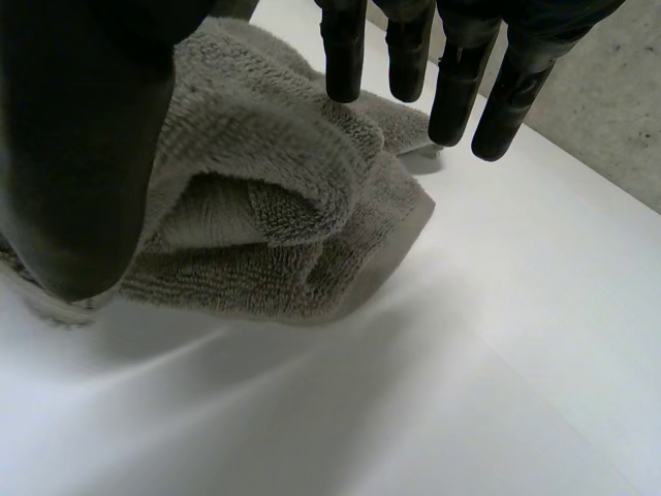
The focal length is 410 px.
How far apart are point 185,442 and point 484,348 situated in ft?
0.563

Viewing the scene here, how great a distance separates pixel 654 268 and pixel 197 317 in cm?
47.0

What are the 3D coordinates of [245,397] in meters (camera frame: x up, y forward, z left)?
(-0.064, 0.171, 0.034)

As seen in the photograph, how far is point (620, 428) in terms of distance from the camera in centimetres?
22.9

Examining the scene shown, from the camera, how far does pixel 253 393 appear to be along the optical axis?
0.174 m

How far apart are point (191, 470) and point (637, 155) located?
28.35 inches

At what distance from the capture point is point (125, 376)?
162 millimetres

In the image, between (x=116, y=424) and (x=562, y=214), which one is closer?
(x=116, y=424)

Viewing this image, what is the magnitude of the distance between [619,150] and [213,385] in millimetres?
695

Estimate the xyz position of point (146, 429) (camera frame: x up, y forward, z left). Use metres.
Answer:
(-0.069, 0.151, 0.067)

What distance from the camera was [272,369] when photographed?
184mm

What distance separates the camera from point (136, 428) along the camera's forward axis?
15.0 centimetres

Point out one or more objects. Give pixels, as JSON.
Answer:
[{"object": "towel", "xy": [259, 226]}]

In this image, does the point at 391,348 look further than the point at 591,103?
No

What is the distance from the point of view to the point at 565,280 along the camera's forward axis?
0.330 m

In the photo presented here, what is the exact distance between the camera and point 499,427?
0.203 meters

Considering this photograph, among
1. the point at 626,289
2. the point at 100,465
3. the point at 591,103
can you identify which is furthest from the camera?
the point at 591,103

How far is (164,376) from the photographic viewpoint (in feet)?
0.546
